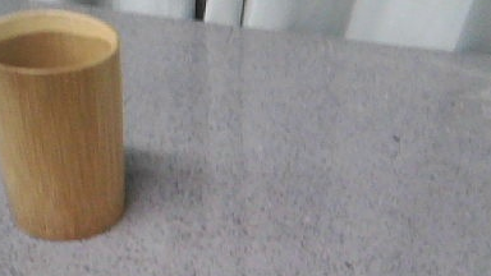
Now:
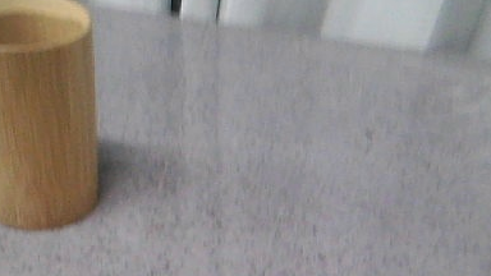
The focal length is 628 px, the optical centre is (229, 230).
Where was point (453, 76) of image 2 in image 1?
[481, 77]
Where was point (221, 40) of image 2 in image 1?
[246, 45]
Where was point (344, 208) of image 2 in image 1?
[371, 215]
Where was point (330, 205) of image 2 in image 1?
[357, 211]
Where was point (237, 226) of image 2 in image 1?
[263, 235]
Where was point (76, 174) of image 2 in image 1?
[103, 185]
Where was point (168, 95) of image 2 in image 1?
[193, 102]
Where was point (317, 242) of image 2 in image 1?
[344, 250]
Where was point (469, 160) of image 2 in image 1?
out of view
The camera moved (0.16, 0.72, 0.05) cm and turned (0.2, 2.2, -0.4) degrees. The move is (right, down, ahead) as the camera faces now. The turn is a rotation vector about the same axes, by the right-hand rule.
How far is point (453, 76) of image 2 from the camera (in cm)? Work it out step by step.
In image 1: (481, 77)
Lens distortion: small
With the camera's turn undone = (481, 77) rotated by (-0.2, -2.2, 0.4) degrees = (454, 83)
Shift in y = 83 - 76 = 7 px, too small to triangulate
Depth by eye ≈ 66.1 cm
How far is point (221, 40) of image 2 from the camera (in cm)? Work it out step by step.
In image 1: (246, 45)
Lens distortion: small
With the camera's turn undone = (246, 45) rotated by (-0.2, -2.2, 0.4) degrees = (223, 47)
Shift in y = 47 - 40 = 7 px, too small to triangulate
Depth by eye ≈ 66.9 cm
